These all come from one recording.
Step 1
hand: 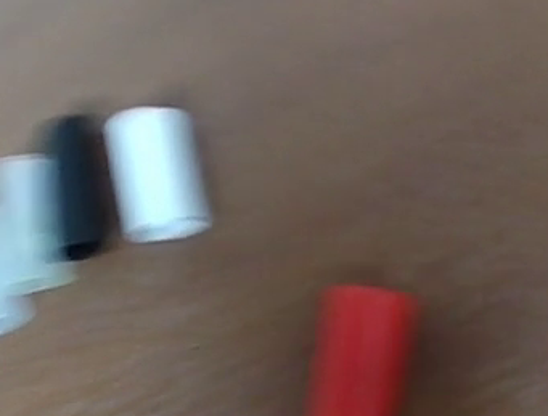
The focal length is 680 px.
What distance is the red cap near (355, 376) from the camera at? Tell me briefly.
It's roughly 0.138 m from the lens.
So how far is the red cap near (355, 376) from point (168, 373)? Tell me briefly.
Best guess: 0.051 m.
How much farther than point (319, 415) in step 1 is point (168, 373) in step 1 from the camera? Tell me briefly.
Just about 0.025 m.
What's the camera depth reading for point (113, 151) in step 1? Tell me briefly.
I'd estimate 0.185 m.
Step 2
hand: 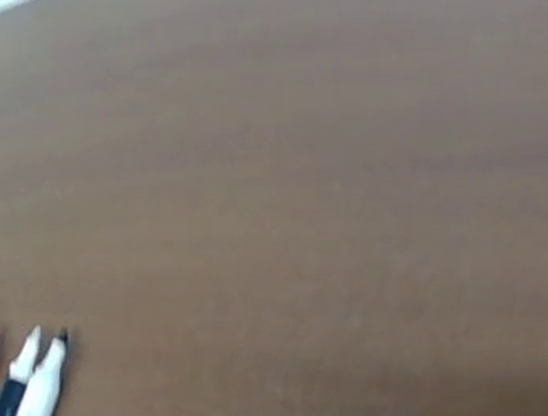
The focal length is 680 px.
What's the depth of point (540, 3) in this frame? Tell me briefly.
I'd say 0.346 m.
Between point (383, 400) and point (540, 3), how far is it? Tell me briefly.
0.242 m or so.
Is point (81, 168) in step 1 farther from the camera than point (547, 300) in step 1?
yep
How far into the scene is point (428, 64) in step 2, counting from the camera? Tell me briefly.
Looks like 0.341 m.
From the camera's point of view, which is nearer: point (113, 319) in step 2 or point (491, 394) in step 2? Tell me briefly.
That would be point (491, 394) in step 2.
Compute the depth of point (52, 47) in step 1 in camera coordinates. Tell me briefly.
0.203 m or so.
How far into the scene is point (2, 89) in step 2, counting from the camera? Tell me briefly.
The camera is 0.506 m from point (2, 89) in step 2.
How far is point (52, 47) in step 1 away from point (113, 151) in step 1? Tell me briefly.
About 0.048 m apart.
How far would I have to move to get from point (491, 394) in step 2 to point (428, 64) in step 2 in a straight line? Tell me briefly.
They're about 0.182 m apart.
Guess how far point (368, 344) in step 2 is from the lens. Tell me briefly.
Its depth is about 0.257 m.
